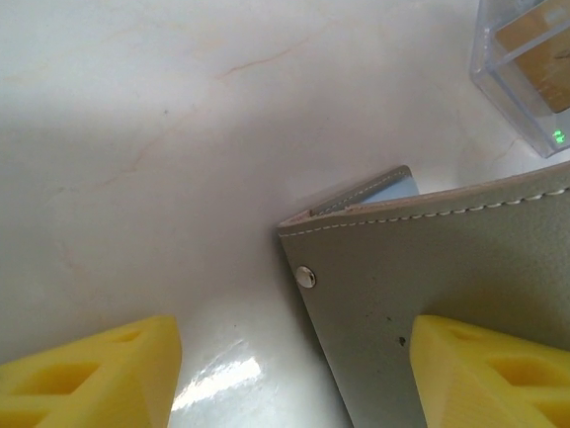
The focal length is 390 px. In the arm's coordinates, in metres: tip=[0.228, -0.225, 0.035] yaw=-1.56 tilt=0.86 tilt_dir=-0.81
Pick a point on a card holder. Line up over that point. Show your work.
Card holder: pixel (465, 260)
Spot straight below the gripper: (245, 319)
Gap right in the picture ~ 0.013 m
Gap up in the picture ~ 0.019 m
Picture right, in the arm's axes = (cos(yaw), sin(yaw)) = (cos(-1.56), sin(-1.56)) = (0.011, -1.000)
Picture up, in the arm's axes = (-sin(yaw), cos(yaw)) = (1.000, 0.011)
Move = gap right * picture right + gap up * picture up = 0.013 * (0.011, -1.000) + 0.019 * (1.000, 0.011) = (0.019, -0.013) m
New position = tip + move = (0.228, -0.225) + (0.019, -0.013) = (0.247, -0.238) m
Distance to move = sqrt(0.019**2 + (-0.013)**2) = 0.023 m
Lined up already (within 0.02 m)? 0.023 >= 0.02, so no
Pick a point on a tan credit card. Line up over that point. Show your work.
Tan credit card: pixel (554, 62)
Spot straight below the gripper: (245, 319)
Gap right in the picture ~ 0.189 m
Gap up in the picture ~ 0.116 m
Picture right, in the arm's axes = (cos(yaw), sin(yaw)) = (cos(-1.56), sin(-1.56)) = (0.011, -1.000)
Picture up, in the arm's axes = (-sin(yaw), cos(yaw)) = (1.000, 0.011)
Move = gap right * picture right + gap up * picture up = 0.189 * (0.011, -1.000) + 0.116 * (1.000, 0.011) = (0.118, -0.188) m
New position = tip + move = (0.228, -0.225) + (0.118, -0.188) = (0.346, -0.413) m
Distance to move = sqrt(0.118**2 + (-0.188)**2) = 0.222 m
Lined up already (within 0.02 m)? 0.222 >= 0.02, so no
